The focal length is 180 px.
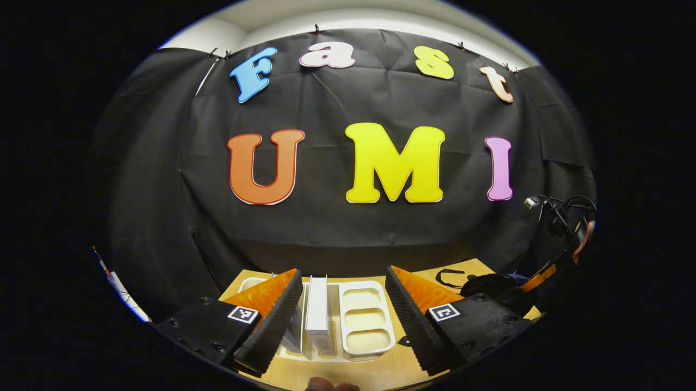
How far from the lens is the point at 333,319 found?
0.410 meters

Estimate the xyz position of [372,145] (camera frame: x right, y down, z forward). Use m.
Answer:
(0.091, -0.213, 0.600)

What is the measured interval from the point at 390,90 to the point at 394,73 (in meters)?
0.131

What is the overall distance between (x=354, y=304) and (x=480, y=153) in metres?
0.780

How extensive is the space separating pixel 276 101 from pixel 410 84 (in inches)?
23.23

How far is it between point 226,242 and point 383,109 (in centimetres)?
96.2

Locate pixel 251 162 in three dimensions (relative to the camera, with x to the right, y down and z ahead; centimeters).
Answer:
(-38.8, -15.9, 62.0)

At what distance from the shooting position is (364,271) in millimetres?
672

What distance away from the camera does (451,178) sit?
0.591 meters

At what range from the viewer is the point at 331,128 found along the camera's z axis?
60.3cm

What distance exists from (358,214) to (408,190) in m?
0.209

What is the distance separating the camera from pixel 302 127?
0.608 m

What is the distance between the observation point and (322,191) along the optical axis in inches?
24.57

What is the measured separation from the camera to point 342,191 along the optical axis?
622 millimetres

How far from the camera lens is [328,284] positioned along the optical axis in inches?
14.93

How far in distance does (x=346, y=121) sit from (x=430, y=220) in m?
0.539

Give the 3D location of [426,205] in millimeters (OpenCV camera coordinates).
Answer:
(301, 35, 613)

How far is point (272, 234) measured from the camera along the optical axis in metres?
0.647
